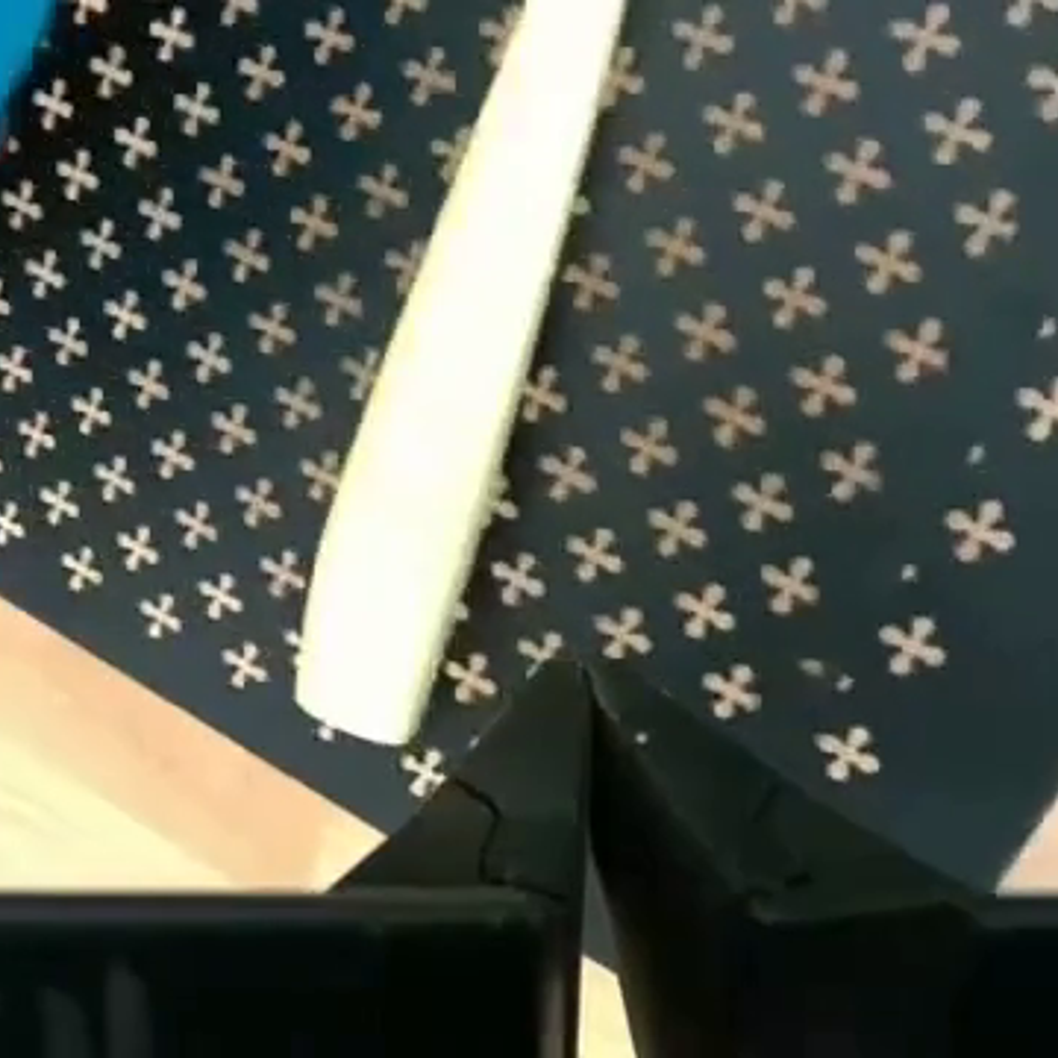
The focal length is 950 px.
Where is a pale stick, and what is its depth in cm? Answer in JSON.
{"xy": [454, 386], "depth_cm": 12.1}
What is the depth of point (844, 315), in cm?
11.5
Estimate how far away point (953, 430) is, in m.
0.112
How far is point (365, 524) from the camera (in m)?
0.125
